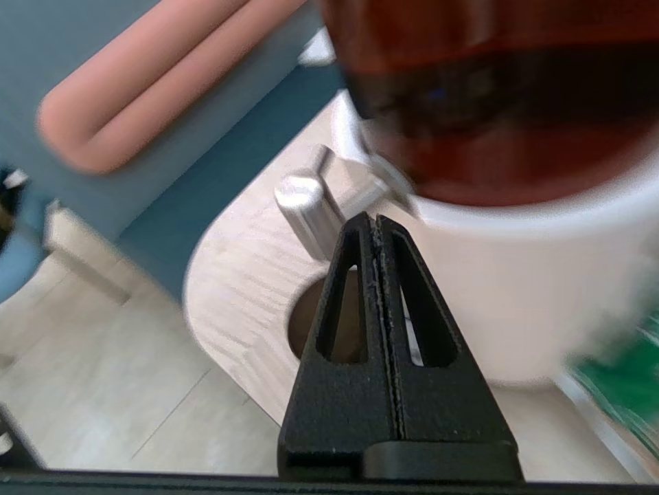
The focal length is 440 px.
depth check: the surface at (x=478, y=172) beyond the surface at (x=509, y=322)? Reply YES or NO.
NO.

what is distance of the surface at (x=164, y=95) to the camera
Reply in plain English.
The surface at (x=164, y=95) appears at a camera distance of 105.2 cm.

Distance of the surface at (x=75, y=432) from the lens? Reply in plain English.
Along the camera's viewing axis, the surface at (x=75, y=432) is 142.2 cm out.

Camera-wise, the surface at (x=108, y=201) or the surface at (x=13, y=361), which is closer? Reply in plain English.
When the surface at (x=108, y=201) and the surface at (x=13, y=361) are compared by distance to the camera, the closer is the surface at (x=108, y=201).

What's the camera's distance to the surface at (x=424, y=230)? Reply in plain English.
The surface at (x=424, y=230) lies at roughly 21.9 cm from the camera.

